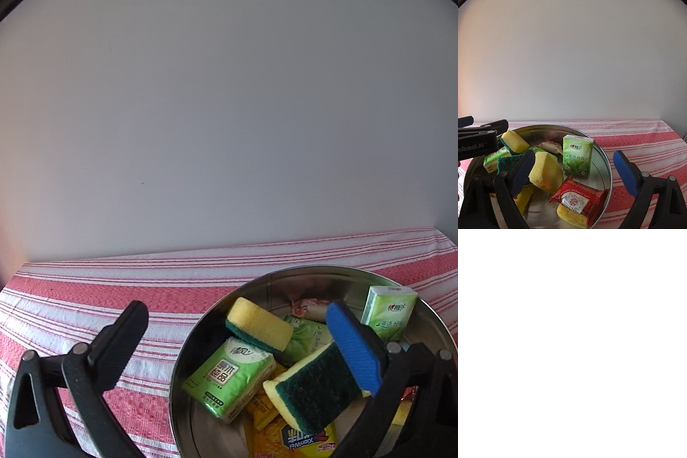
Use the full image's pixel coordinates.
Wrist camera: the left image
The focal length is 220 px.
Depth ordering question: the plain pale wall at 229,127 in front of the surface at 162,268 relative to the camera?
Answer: yes
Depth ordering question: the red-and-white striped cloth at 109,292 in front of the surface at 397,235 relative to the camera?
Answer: yes
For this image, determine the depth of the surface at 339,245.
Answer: about 37.5 centimeters
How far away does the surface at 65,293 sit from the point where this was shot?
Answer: about 31.1 centimeters
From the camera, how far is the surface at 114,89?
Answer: about 26.6 centimeters
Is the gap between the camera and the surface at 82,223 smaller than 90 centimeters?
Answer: yes
